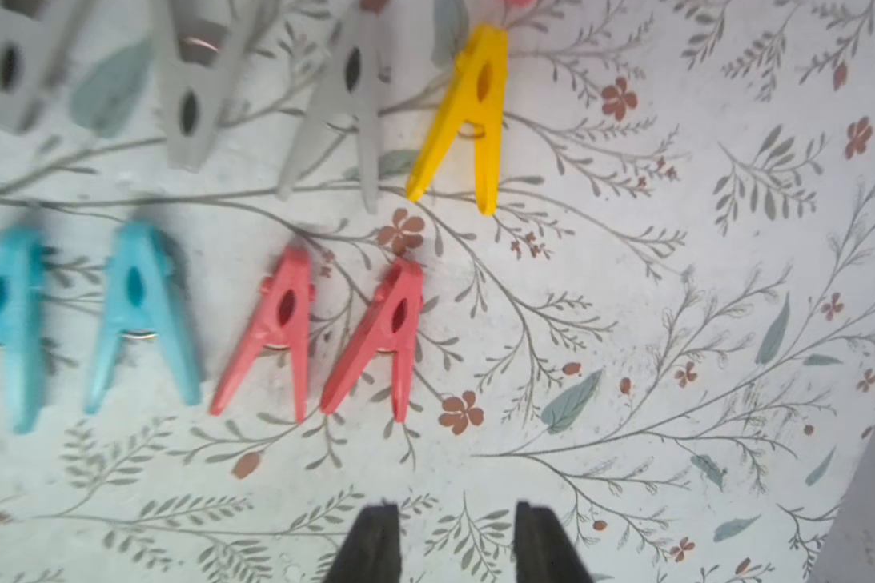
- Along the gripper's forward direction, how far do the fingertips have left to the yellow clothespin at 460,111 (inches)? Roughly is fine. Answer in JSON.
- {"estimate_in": 4}
